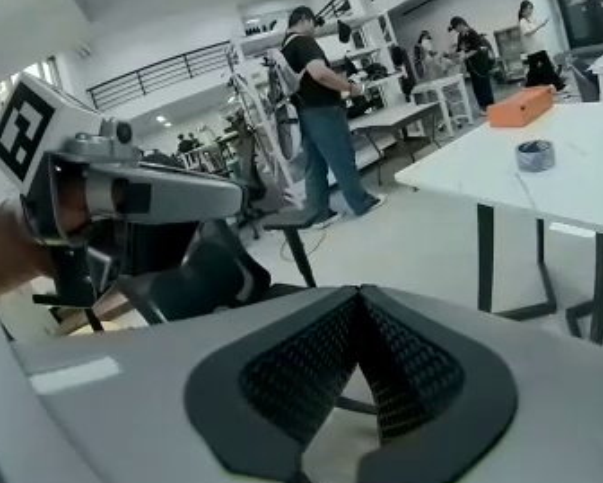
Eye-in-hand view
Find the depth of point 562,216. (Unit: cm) 31.4 cm
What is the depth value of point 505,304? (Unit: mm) 994 mm
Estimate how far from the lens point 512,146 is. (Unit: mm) 569 mm
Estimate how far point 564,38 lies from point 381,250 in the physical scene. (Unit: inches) 254.3 in
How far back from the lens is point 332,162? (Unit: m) 2.003 m
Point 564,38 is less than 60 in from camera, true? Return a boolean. False
